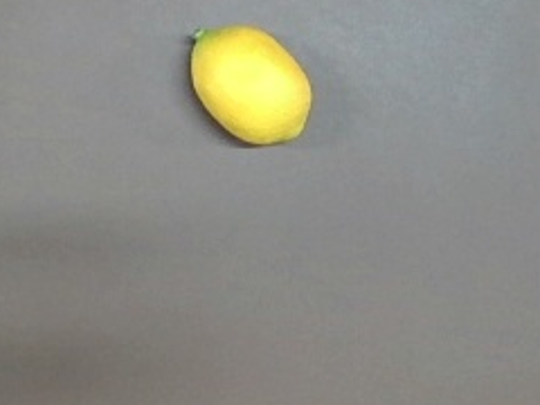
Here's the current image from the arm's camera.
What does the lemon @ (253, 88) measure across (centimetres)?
around 6.1 cm
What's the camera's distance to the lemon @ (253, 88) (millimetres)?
around 553 mm
